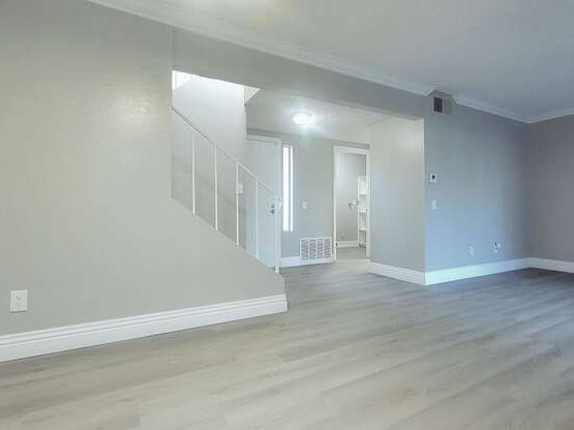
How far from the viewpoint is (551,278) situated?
4.17 metres

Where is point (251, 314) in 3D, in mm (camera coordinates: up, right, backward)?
(-892, -306, -2809)

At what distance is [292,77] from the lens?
2.95 metres

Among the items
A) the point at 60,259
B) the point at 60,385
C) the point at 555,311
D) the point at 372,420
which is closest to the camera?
the point at 372,420

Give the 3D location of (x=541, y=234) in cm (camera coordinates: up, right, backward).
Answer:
(-31, 419, -488)

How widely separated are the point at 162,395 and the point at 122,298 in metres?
0.94

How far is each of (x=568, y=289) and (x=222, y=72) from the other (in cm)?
455

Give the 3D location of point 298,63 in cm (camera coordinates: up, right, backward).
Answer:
(145, 12, -297)

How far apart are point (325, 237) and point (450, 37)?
3.93 meters

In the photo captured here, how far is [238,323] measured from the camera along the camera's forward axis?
8.78 ft

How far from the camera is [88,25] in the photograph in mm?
2231

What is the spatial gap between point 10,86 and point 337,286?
349 cm

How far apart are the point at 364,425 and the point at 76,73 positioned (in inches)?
107

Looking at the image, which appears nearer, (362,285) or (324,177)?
(362,285)

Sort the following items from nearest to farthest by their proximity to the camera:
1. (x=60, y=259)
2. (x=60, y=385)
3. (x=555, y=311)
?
(x=60, y=385), (x=60, y=259), (x=555, y=311)

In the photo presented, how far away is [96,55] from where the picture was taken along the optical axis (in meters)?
2.25

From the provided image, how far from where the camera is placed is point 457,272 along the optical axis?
164 inches

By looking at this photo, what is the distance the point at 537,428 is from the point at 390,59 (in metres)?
3.00

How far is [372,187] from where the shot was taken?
477 centimetres

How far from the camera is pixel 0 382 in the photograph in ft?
5.93

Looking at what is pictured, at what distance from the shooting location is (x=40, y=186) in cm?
213

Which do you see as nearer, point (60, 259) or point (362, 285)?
point (60, 259)

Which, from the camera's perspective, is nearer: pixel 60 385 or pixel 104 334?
pixel 60 385
